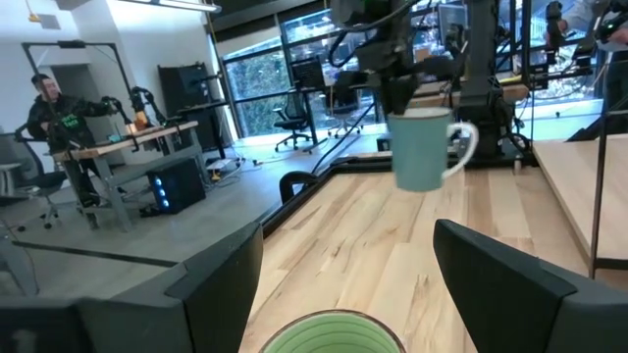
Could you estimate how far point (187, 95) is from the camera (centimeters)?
467.3 cm

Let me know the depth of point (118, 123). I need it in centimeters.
325.5 cm

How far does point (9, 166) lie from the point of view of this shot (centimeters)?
345.4 cm

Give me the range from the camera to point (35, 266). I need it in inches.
106.7 in

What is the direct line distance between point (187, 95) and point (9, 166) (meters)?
2.202 m

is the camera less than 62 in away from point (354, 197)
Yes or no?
yes

